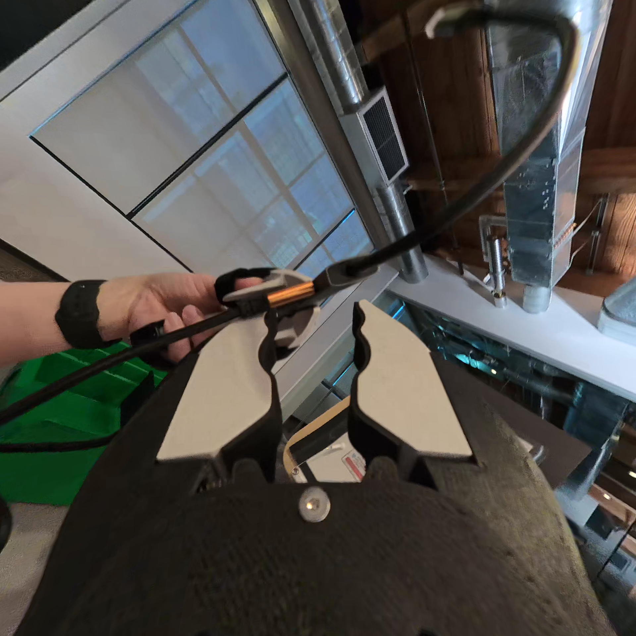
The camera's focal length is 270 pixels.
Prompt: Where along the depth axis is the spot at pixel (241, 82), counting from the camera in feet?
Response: 7.9 feet

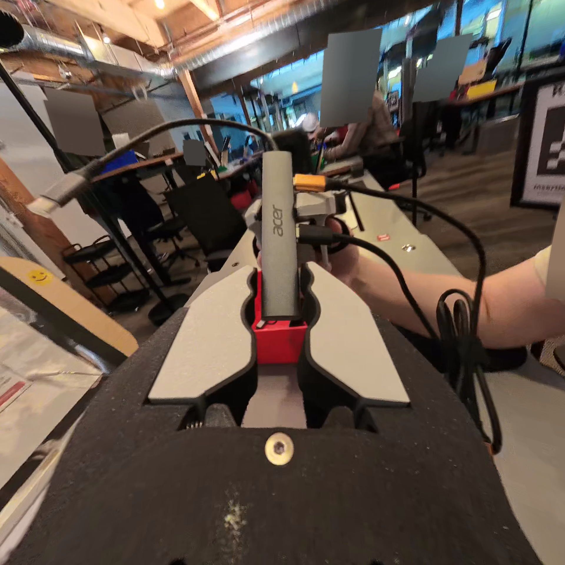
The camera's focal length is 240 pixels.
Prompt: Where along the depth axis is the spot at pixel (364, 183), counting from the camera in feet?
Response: 4.8 feet

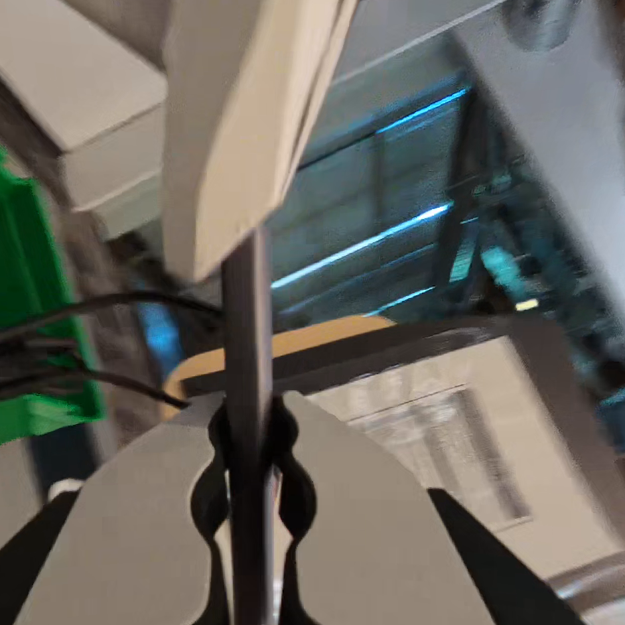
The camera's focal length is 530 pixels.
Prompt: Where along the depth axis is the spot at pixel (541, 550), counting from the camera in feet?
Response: 1.4 feet

